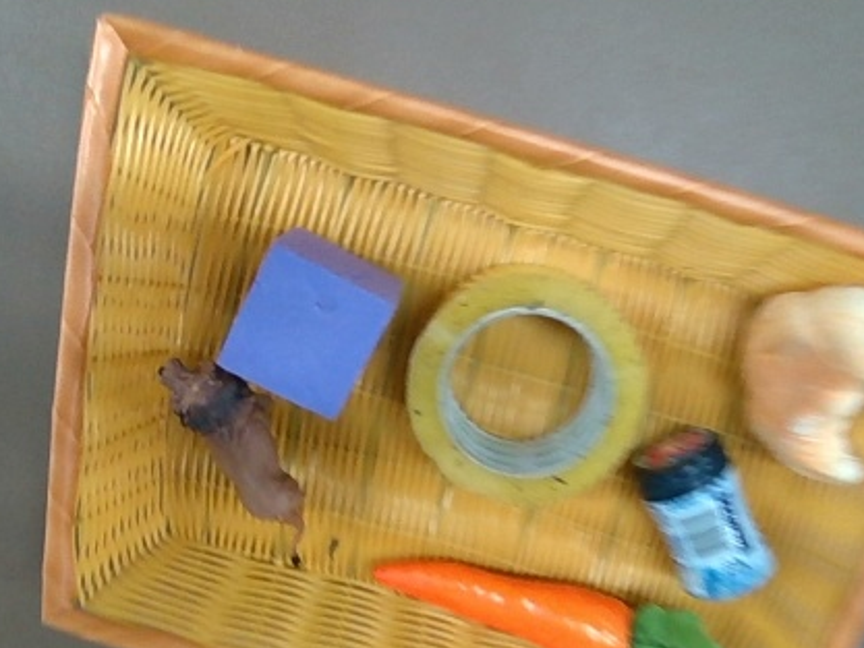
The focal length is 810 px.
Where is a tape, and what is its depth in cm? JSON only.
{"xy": [558, 464], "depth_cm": 39.4}
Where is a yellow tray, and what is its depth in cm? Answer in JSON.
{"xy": [216, 148], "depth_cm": 38.3}
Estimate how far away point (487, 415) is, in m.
0.429
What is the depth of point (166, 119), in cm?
35.4
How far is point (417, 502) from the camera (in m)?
0.442
